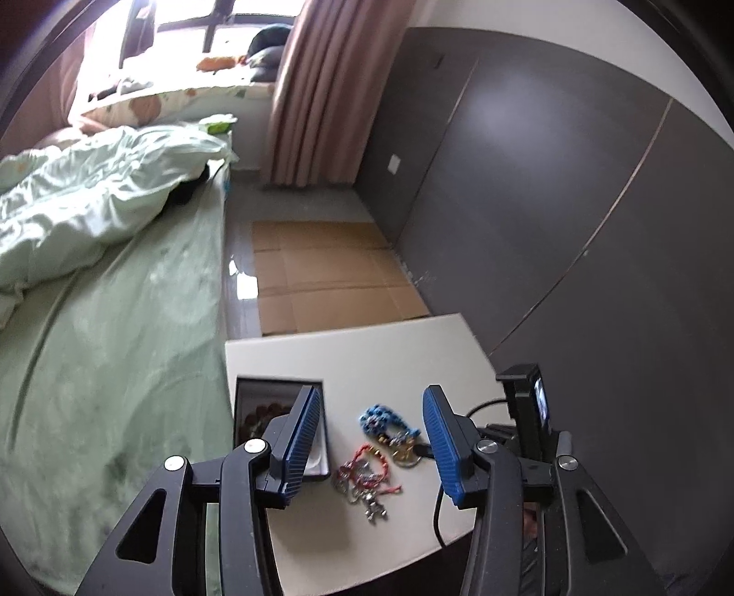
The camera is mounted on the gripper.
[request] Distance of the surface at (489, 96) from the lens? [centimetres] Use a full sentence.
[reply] The surface at (489, 96) has a depth from the camera of 69.7cm.
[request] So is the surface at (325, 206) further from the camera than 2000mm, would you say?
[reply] no
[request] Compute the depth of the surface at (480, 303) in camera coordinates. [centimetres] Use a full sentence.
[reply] In camera coordinates, the surface at (480, 303) has a depth of 93.1cm.
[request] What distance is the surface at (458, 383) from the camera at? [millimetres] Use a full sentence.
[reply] The surface at (458, 383) sits 449mm from the camera.
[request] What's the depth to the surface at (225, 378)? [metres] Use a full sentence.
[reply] The camera sees the surface at (225, 378) at a depth of 0.354m.
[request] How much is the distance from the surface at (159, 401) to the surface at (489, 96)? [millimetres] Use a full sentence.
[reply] The actual distance between the surface at (159, 401) and the surface at (489, 96) is close to 1204mm.
